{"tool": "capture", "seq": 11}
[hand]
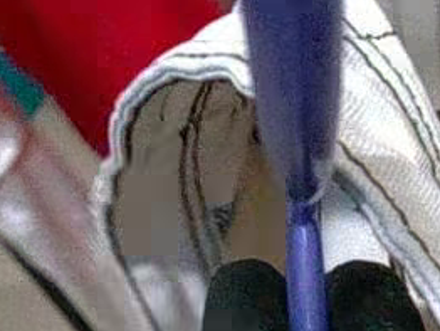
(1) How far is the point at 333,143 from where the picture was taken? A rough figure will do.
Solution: approx. 73 mm
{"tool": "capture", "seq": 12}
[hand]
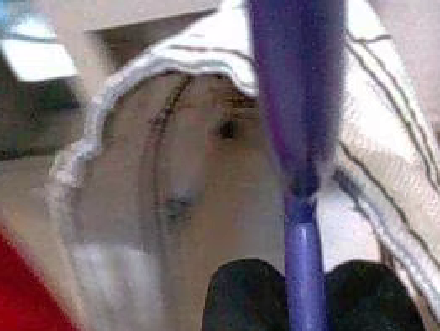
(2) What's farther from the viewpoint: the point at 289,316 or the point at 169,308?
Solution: the point at 169,308
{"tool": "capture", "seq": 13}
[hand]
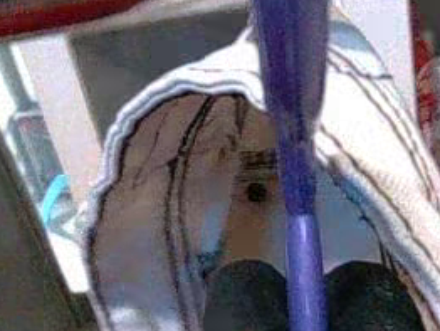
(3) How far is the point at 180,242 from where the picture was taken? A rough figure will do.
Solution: approx. 138 mm
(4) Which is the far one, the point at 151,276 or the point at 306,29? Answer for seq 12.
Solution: the point at 151,276
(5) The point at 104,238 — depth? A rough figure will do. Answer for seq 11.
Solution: approx. 131 mm
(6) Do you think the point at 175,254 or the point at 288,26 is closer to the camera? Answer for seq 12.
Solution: the point at 288,26
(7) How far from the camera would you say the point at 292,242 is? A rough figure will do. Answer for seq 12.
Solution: approx. 76 mm
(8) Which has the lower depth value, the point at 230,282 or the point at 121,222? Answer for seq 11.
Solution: the point at 230,282
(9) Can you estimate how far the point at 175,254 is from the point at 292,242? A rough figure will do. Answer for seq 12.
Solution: approx. 78 mm
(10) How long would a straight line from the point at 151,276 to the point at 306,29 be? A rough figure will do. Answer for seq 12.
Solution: approx. 95 mm
